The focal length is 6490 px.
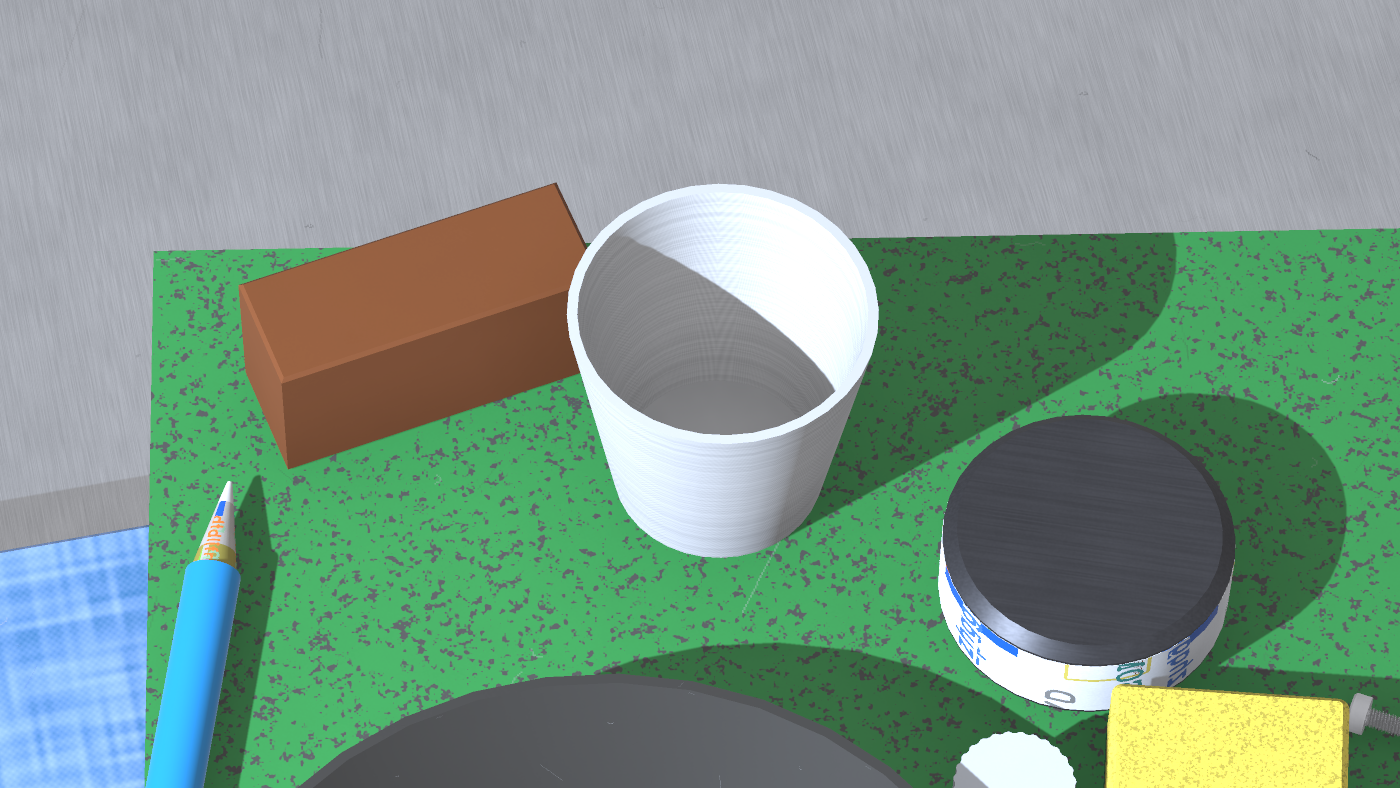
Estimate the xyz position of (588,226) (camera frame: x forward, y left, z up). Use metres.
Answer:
(2.961, 0.051, 0.076)

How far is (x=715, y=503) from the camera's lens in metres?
1.87

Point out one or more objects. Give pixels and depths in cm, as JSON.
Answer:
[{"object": "block", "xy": [413, 325], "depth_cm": 189.4}, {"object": "cup", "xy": [721, 359], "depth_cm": 193.2}]

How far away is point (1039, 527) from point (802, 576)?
76mm

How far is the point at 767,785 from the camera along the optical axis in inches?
72.43

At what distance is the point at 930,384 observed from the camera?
76.54 inches

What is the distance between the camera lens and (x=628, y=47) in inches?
118.73

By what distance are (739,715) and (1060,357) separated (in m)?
0.18

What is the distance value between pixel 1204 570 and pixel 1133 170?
1.12m

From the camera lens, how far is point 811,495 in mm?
1900

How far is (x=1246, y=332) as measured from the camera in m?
1.96

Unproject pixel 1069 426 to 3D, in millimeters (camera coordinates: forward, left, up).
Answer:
(1895, -108, -9)

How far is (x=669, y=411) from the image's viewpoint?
1.93 meters

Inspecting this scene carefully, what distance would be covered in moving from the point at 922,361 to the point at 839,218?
1019 millimetres

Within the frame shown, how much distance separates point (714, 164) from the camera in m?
2.98
